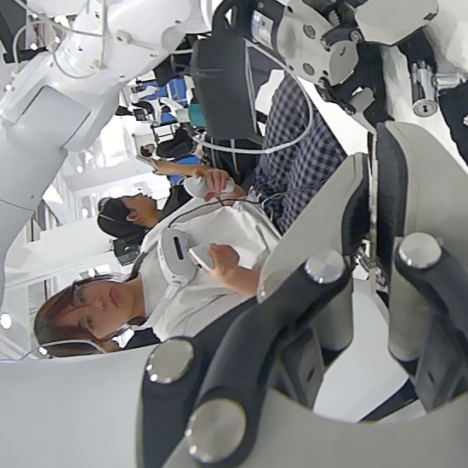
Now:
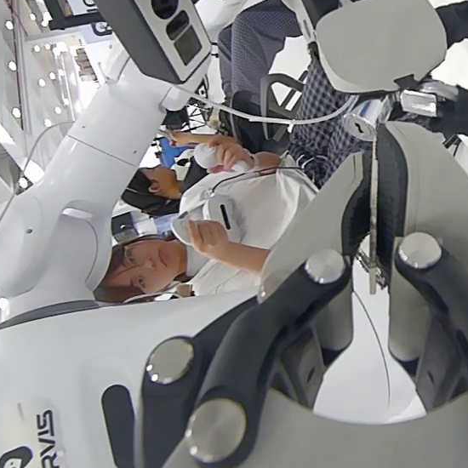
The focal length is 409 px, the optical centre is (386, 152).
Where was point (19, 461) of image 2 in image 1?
out of view
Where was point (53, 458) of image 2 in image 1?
out of view
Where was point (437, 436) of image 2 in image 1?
on the gripper
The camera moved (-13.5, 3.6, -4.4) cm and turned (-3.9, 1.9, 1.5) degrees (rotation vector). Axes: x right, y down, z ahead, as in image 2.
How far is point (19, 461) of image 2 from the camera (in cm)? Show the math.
Same point in image 1: out of view, so can't triangulate
Depth by eye: about 27.6 cm
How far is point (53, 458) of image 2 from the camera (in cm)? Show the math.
Same point in image 1: out of view, so can't triangulate
Depth by eye: about 28.7 cm
